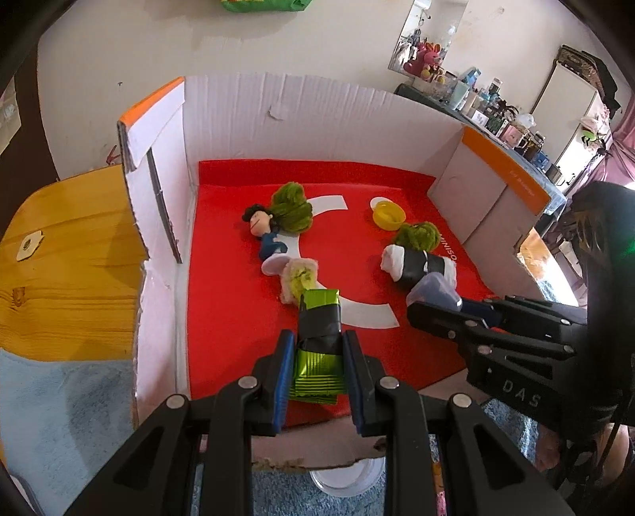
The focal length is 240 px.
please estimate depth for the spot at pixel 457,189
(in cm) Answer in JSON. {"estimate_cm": 22.9}
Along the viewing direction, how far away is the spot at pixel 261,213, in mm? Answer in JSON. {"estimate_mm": 166}
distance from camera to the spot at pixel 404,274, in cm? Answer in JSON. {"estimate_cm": 16.2}
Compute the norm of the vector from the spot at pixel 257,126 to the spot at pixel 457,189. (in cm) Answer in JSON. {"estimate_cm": 21.7}
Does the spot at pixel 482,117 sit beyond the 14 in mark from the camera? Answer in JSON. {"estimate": true}
